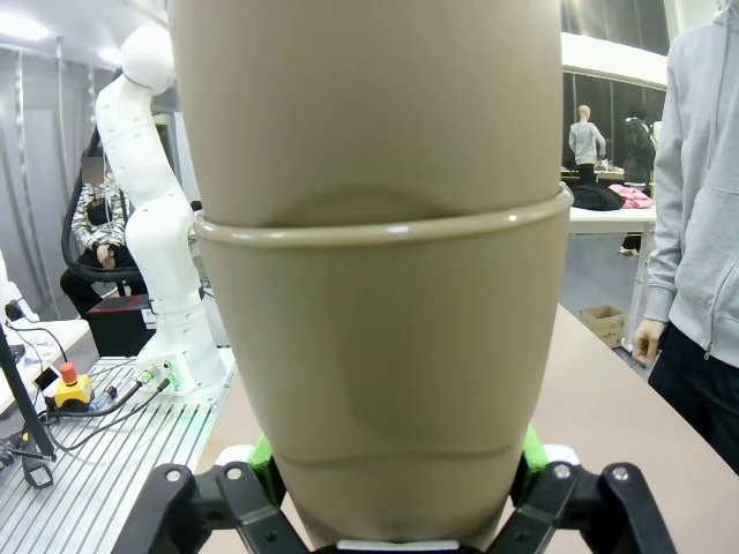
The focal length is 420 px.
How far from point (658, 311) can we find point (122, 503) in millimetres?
981

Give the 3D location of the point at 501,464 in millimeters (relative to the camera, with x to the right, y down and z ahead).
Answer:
(29, 39, 84)

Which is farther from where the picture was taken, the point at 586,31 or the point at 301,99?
the point at 586,31

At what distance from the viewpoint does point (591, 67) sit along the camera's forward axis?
479.8 cm

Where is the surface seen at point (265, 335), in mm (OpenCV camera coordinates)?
(-18, 7, 68)

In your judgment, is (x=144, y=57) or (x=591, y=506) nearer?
(x=591, y=506)

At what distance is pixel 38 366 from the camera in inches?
27.72

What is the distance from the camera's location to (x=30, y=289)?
280.4 centimetres

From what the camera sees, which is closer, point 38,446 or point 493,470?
point 493,470

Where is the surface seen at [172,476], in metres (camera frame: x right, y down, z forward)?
(-0.047, 0.044, 0.085)

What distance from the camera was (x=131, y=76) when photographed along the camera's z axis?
60.5cm

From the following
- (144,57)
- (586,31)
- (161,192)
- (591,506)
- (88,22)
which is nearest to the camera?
(591,506)

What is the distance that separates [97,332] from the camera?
195.4 cm

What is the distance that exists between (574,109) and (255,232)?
646.4cm

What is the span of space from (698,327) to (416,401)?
0.706 meters

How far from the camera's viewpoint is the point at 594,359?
0.578 meters

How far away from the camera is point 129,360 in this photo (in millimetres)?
938

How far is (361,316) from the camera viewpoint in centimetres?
6.2

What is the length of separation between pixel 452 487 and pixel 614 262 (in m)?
4.633

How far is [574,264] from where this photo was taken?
3911mm

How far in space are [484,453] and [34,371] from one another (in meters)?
0.971

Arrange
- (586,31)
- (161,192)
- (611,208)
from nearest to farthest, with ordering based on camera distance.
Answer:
(161,192)
(611,208)
(586,31)

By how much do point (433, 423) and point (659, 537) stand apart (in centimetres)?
5.8
